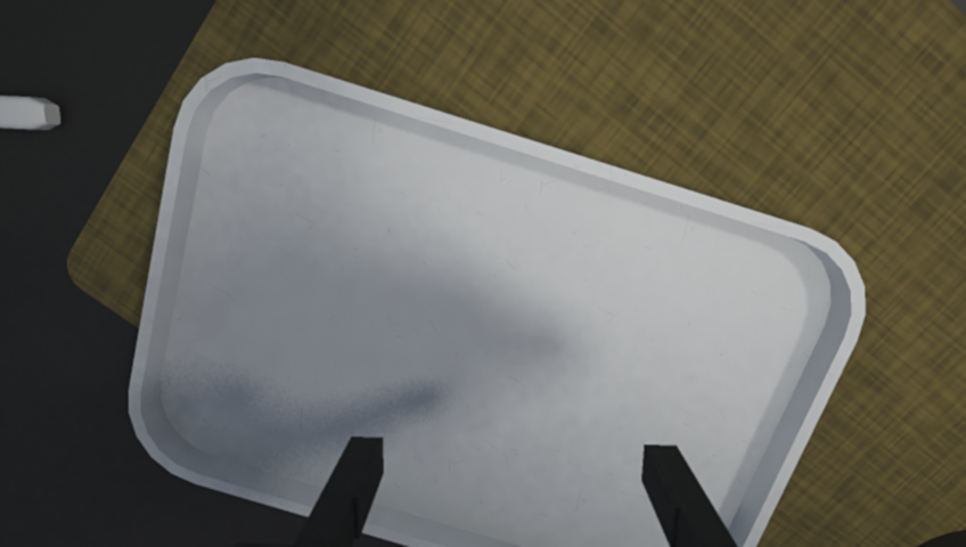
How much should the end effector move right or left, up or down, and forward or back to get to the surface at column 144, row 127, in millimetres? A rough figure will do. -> 166 millimetres left, 100 millimetres up, 108 millimetres forward
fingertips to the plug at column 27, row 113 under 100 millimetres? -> No
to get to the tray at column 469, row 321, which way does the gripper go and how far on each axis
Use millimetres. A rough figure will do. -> 18 millimetres left, 10 millimetres up, 106 millimetres forward
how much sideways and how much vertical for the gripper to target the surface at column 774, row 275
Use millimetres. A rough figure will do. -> 120 millimetres right, 34 millimetres up
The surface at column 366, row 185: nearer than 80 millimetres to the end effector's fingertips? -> No
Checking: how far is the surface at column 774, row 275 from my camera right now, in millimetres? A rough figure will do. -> 260 millimetres
